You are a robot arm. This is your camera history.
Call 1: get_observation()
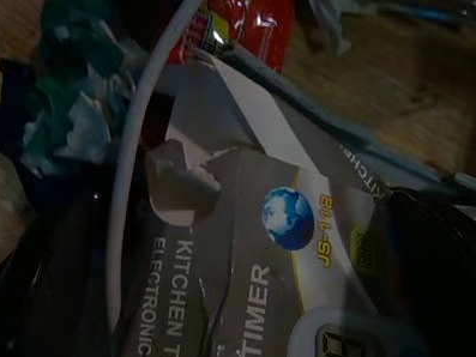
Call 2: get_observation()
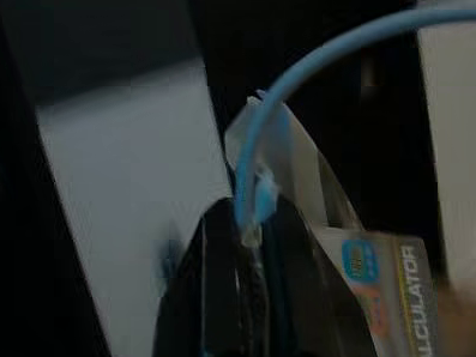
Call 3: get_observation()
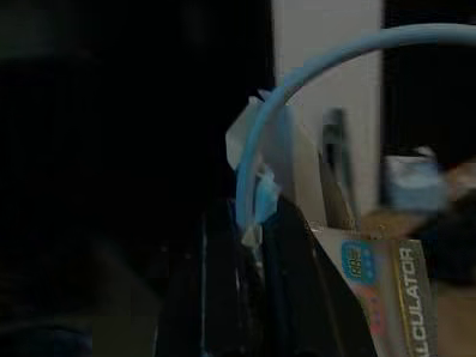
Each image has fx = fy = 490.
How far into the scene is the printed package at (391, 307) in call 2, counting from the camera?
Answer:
roughly 12.1cm
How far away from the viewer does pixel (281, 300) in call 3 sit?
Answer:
roughly 7.4cm
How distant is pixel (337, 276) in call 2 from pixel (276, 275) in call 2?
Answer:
roughly 1.1cm
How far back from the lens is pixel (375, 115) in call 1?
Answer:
roughly 12.9cm
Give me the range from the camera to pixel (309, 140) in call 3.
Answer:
roughly 12.8cm
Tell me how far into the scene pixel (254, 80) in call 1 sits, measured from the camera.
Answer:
roughly 10.9cm
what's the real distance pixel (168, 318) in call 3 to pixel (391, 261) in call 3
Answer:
roughly 6.4cm
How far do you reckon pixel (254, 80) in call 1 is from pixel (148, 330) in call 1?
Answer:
roughly 5.7cm
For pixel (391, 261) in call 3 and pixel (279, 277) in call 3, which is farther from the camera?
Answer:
pixel (391, 261) in call 3
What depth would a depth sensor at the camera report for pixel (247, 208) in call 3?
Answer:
roughly 8.9cm
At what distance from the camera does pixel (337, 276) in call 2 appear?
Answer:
roughly 8.2cm
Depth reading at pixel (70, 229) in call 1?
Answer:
roughly 8.8cm
